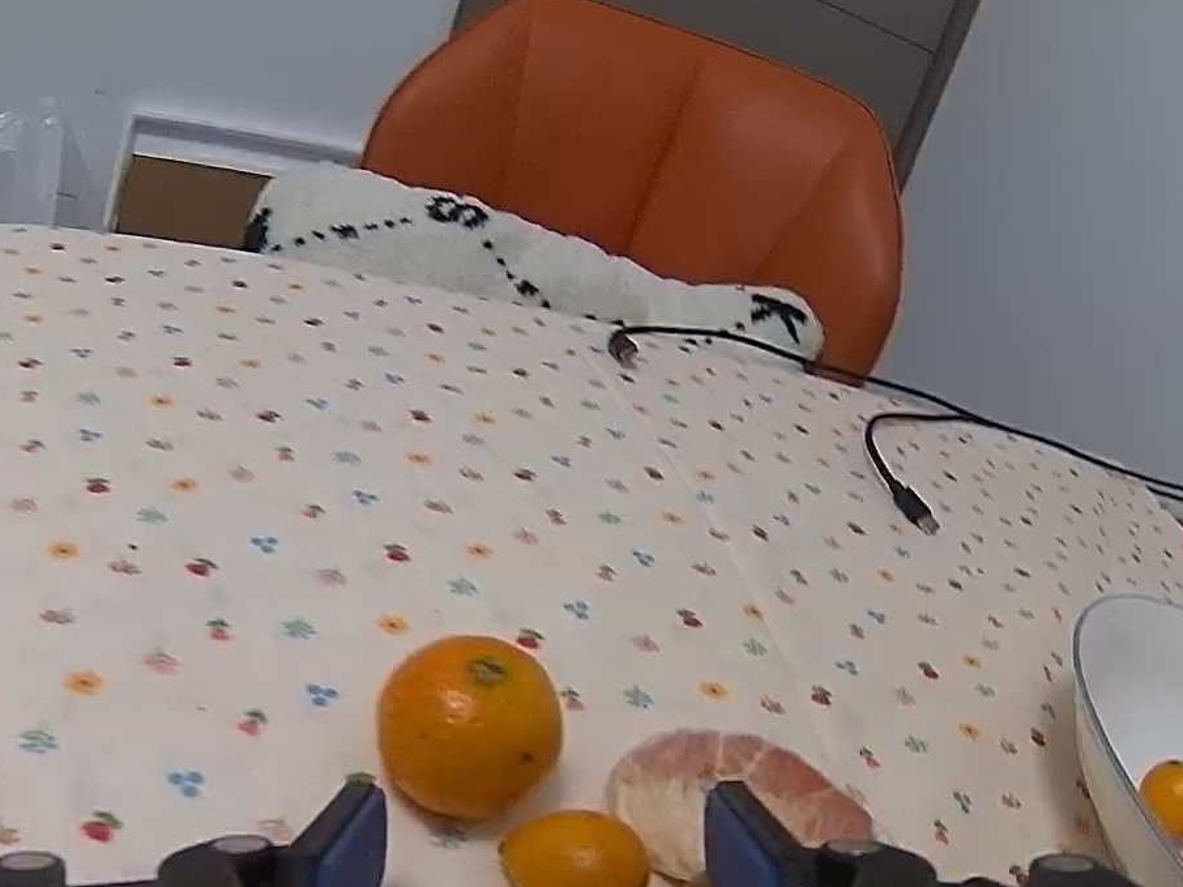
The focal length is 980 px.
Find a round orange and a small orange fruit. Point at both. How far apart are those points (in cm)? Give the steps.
Round orange: pixel (469, 716), depth ≈ 18.8 cm
Small orange fruit: pixel (577, 864), depth ≈ 18.1 cm
Gap in the image plane ≈ 3.5 cm
Depth gap = 18.8 - 18.1 = 0.7 cm
Straight-line distance = √(gap in the image plane² + depth gap²) = √(3.5² + 0.7²) = 3.6 cm
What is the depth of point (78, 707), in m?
0.192
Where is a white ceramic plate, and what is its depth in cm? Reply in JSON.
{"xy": [1165, 687], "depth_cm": 31.4}
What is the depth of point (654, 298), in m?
0.764
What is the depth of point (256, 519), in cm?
26.7
